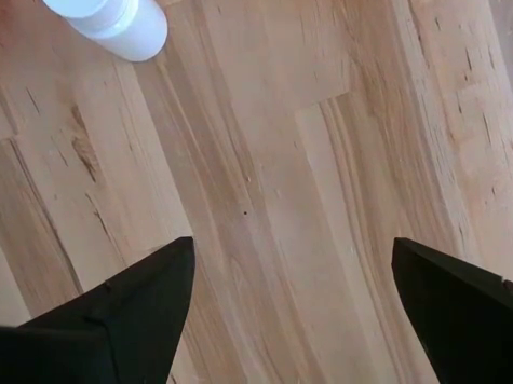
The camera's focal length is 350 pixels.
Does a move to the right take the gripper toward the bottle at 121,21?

No.

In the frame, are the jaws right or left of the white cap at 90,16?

right

